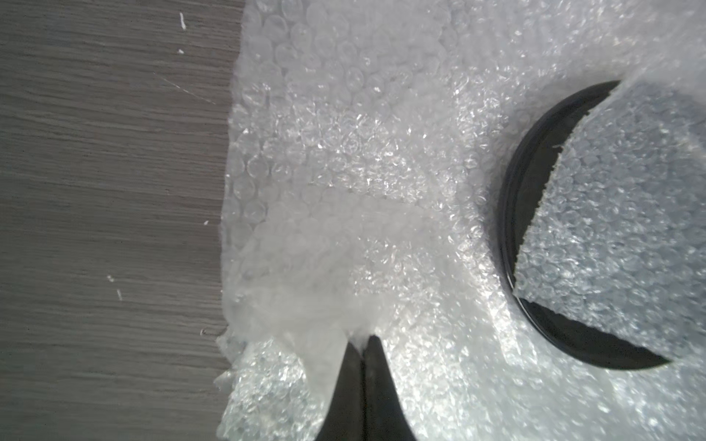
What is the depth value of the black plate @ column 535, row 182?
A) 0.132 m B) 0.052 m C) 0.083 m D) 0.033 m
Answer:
A) 0.132 m
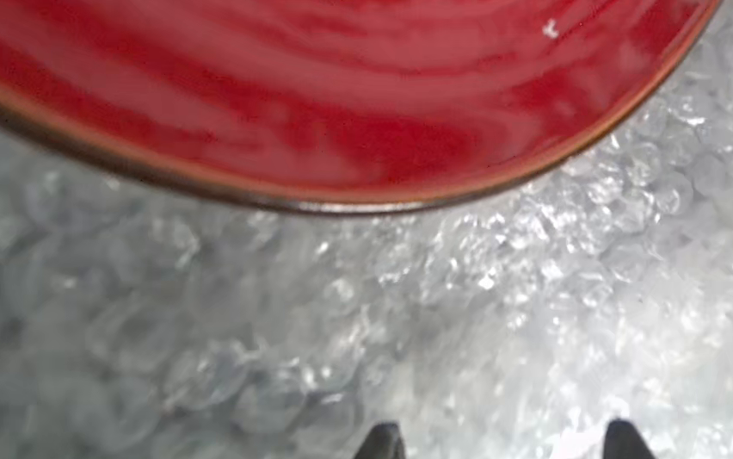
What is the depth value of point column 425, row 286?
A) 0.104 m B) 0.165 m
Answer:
A) 0.104 m
